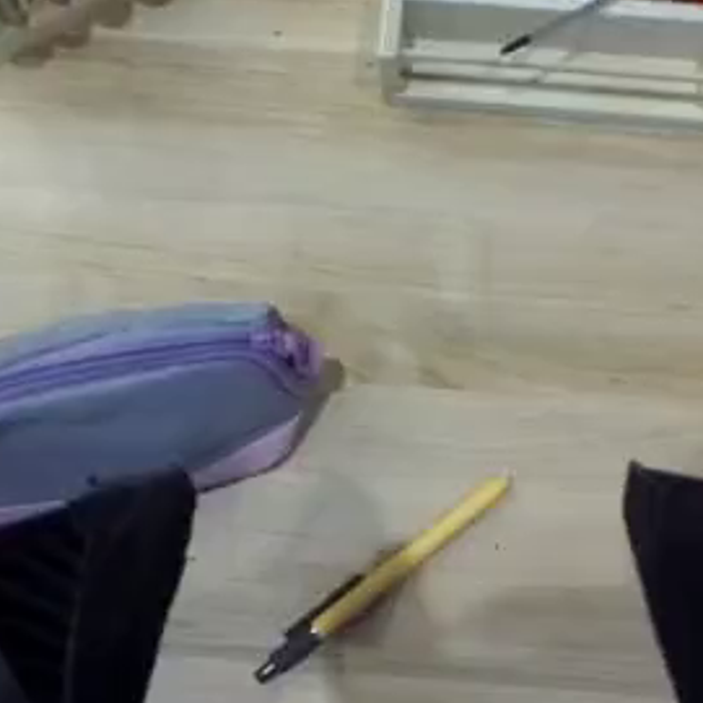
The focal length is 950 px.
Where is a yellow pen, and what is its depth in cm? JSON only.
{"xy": [367, 590], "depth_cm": 43.3}
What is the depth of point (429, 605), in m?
0.44
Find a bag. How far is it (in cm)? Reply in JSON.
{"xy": [123, 395], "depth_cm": 37.4}
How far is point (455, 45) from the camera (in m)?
0.50
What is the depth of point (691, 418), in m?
0.46
